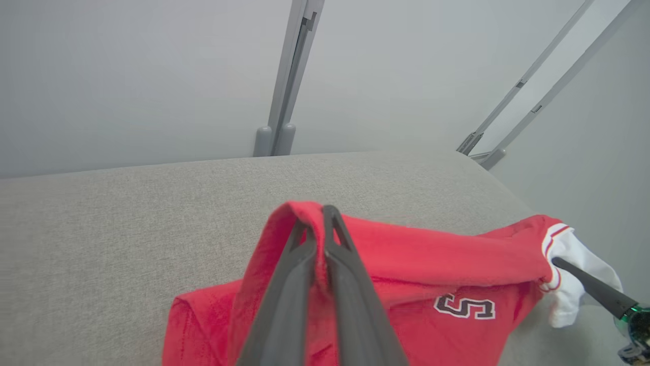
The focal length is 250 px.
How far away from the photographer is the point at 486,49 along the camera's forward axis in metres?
0.769

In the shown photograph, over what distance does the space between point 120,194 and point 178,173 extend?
0.061m

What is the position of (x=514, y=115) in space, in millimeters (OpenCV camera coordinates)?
(776, -250, 997)

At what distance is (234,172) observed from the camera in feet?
1.052

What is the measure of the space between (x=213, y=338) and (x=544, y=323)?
1.265ft

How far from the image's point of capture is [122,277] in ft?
0.626

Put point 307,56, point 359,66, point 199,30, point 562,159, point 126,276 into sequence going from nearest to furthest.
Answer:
point 126,276
point 199,30
point 307,56
point 359,66
point 562,159

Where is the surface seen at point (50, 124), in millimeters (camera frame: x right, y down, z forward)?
(-450, -87, 392)

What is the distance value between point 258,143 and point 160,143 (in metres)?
0.212

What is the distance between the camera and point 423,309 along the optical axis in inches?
9.09

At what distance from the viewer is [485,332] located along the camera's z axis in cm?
23.0

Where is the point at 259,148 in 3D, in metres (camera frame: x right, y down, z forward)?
(-0.164, -0.074, 0.649)

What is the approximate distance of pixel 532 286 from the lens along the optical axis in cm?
25.9

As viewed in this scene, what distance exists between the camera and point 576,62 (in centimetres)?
83.2

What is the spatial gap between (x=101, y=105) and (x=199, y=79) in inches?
6.54

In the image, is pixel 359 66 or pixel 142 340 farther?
pixel 359 66

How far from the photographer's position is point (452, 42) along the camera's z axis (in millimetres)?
694

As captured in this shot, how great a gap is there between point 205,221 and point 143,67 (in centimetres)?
32.5

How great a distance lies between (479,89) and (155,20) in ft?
3.268

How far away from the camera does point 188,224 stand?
240 mm

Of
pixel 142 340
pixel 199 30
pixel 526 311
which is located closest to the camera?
pixel 142 340

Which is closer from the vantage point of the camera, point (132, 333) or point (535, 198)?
point (132, 333)

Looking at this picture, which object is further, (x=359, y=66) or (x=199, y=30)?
(x=359, y=66)
